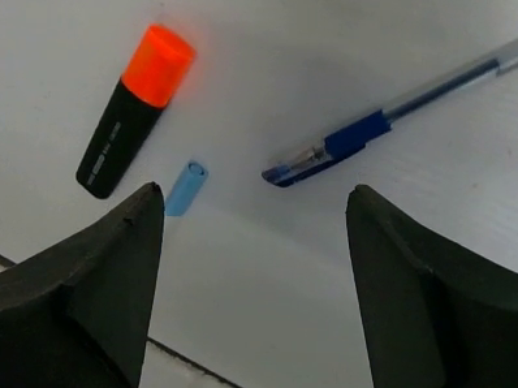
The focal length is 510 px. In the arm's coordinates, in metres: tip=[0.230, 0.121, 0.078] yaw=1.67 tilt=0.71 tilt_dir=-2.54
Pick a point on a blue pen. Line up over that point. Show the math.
Blue pen: at (309, 160)
Spot straight below the gripper: (336, 119)
Offset right in the image ≈ -0.011 m
Offset up in the image ≈ -0.020 m
Image right, in the arm's axes = (cos(yaw), sin(yaw)) = (cos(1.67), sin(1.67)) = (-0.099, 0.995)
Image up, in the arm's axes = (-sin(yaw), cos(yaw)) = (-0.995, -0.099)
Move = offset right × image right + offset up × image up = -0.011 × (-0.099, 0.995) + (-0.020) × (-0.995, -0.099) = (0.021, -0.009) m
Goal = tip + move = (0.230, 0.121) + (0.021, -0.009) = (0.251, 0.112) m
Length of the move = √(0.021² + (-0.009)²) = 0.023 m
Already lined up (within 0.02 m)? 0.023 ≥ 0.02, so no
